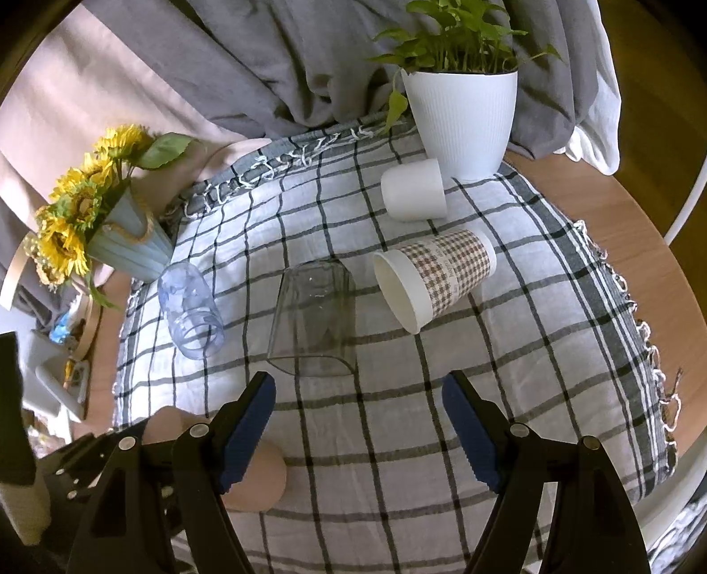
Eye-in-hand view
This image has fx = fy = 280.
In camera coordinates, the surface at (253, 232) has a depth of 38.2 cm.
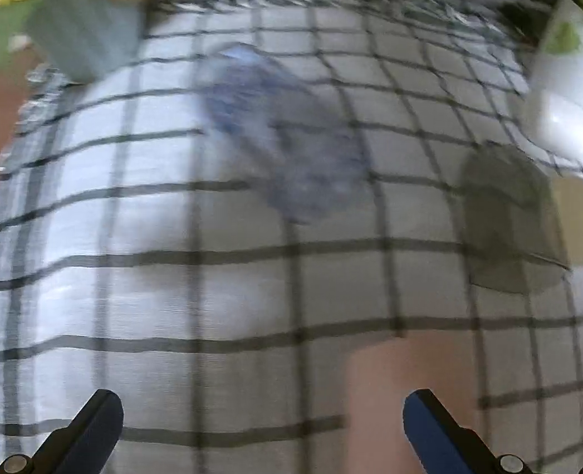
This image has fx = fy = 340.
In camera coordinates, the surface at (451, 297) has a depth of 21.9 cm.
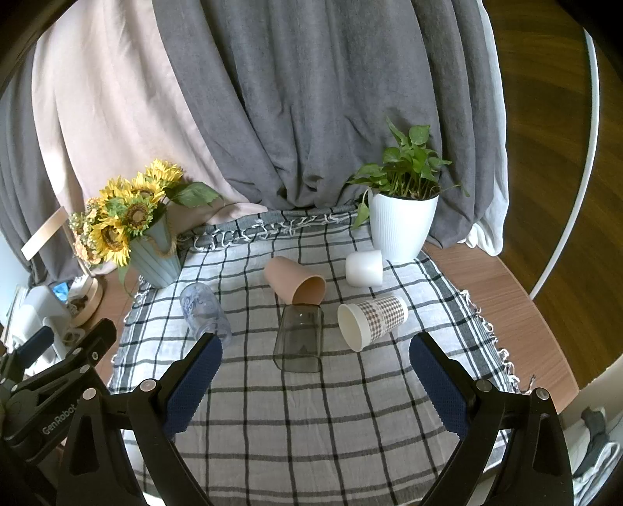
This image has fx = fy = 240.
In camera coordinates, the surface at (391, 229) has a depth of 43.3 cm.
